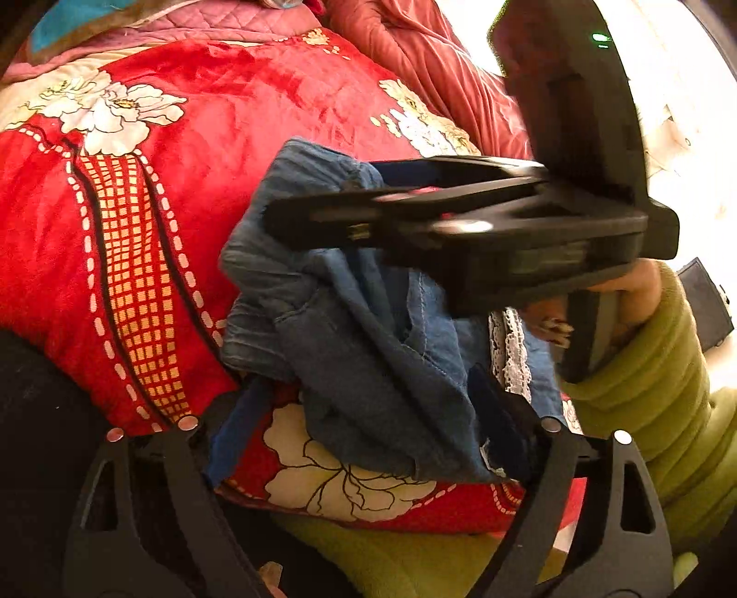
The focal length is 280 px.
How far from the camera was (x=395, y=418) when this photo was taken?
97mm

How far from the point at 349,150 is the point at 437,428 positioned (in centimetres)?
23.5

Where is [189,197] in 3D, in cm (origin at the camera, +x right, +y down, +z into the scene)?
(-8.6, -4.7, 11.1)

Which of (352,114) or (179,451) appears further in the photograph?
(352,114)

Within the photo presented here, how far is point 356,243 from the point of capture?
8.0cm

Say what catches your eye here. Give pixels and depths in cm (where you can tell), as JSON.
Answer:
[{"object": "green sleeve", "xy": [645, 377]}, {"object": "maroon duvet", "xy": [438, 78], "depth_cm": 51.8}, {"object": "red floral blanket", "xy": [220, 91], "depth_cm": 17.0}]

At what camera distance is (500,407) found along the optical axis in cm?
8.8

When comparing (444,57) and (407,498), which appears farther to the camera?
(444,57)

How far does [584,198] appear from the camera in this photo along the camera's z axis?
2.43 inches

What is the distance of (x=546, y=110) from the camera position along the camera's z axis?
8.0 centimetres

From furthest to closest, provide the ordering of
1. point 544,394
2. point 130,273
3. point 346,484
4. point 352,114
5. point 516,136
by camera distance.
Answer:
point 516,136 → point 352,114 → point 544,394 → point 346,484 → point 130,273

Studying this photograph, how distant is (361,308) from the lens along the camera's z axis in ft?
0.294

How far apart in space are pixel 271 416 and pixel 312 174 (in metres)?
0.097

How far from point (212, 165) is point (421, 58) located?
66.2cm

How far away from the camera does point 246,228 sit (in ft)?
0.282

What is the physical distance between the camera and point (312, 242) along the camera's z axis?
0.275ft

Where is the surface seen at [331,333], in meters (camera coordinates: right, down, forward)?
(-0.012, 0.012, 0.090)

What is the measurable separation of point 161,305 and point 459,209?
0.342ft
